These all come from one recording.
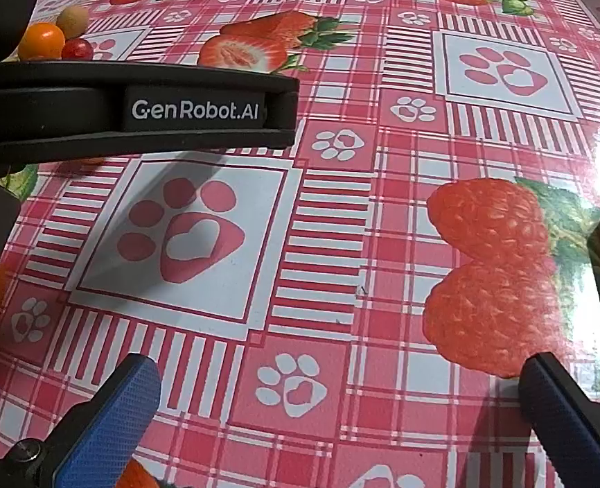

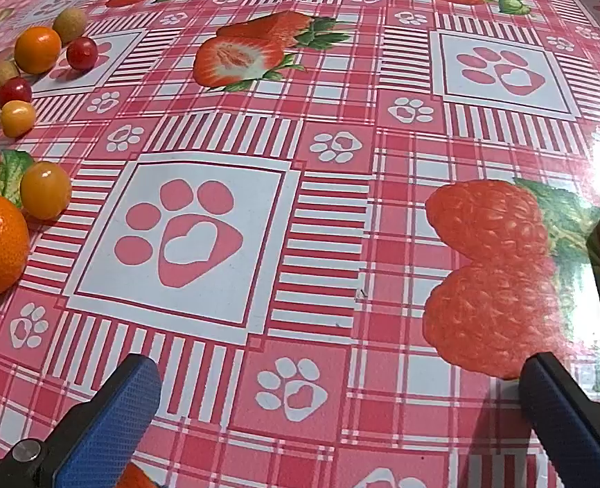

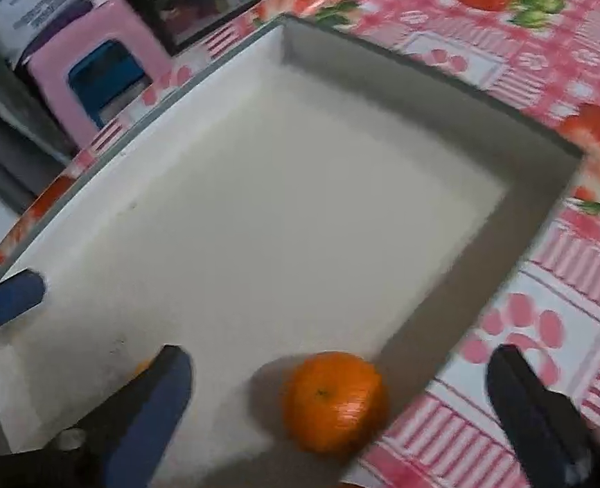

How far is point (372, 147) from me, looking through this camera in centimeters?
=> 22.3 centimeters.
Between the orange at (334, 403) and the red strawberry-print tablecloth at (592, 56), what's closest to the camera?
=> The orange.
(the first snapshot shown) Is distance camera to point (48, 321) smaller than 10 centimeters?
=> No.
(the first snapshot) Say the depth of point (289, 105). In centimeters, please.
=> 11.4 centimeters.
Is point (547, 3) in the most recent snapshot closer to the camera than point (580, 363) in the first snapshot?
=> No.
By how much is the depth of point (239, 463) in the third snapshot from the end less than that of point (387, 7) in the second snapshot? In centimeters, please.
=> 13.6 centimeters.
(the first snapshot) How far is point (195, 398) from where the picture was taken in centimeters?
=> 11.3 centimeters.
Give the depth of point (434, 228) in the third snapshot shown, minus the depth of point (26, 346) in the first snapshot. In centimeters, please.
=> 6.5 centimeters.
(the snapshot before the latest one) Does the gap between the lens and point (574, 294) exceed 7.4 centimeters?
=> Yes.
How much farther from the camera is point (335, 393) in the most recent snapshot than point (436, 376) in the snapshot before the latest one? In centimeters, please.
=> 2.6 centimeters.
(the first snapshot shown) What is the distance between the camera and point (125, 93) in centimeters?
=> 8.5 centimeters.
